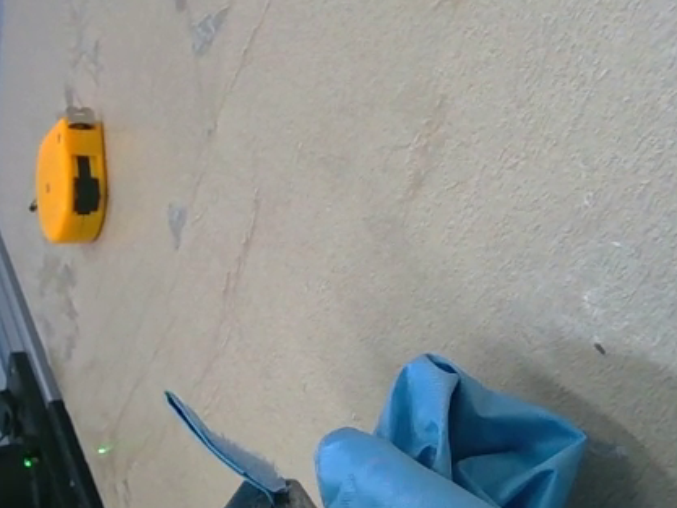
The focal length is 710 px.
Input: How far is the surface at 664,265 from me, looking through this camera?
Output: 12.0cm
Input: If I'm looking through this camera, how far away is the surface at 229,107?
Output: 23.7cm
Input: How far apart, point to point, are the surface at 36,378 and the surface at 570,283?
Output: 41.2cm
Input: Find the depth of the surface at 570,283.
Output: 13.4cm
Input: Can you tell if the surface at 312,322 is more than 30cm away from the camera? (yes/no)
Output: no
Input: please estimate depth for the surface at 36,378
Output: 45.4cm
